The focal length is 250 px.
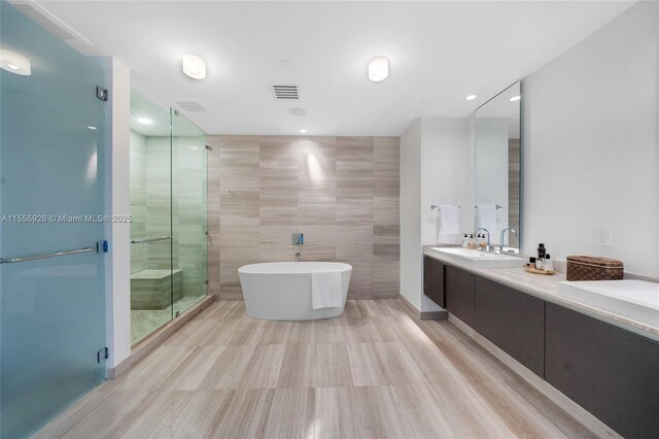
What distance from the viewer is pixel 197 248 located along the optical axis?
3.49 metres

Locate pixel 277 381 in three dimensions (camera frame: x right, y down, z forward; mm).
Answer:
(-394, 1228, 1897)

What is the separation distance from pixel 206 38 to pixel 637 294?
2.90m

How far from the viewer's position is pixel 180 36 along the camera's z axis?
171 centimetres

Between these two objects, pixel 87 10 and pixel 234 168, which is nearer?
pixel 87 10

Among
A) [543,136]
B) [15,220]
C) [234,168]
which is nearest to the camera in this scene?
[15,220]

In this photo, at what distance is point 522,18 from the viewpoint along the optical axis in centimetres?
154

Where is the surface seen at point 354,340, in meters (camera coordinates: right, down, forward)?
(0.26, 1.22, 2.53)

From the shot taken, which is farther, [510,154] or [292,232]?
[292,232]

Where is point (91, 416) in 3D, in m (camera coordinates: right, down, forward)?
(-1.50, 1.24, 1.57)

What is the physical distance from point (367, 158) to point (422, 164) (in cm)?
97

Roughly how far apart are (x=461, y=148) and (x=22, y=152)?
377 centimetres

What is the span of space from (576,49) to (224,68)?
267cm

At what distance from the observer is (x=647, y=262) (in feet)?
4.75

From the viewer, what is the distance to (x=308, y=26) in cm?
162

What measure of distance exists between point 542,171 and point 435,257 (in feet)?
4.09

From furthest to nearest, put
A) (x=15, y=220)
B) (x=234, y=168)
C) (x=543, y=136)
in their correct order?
(x=234, y=168)
(x=543, y=136)
(x=15, y=220)

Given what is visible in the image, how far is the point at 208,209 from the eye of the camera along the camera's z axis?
12.2 ft

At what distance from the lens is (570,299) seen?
4.37 ft

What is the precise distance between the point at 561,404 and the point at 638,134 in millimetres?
1743

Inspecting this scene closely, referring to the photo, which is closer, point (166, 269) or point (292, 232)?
point (166, 269)

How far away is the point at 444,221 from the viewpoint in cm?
303

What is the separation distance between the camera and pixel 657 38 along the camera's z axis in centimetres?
140
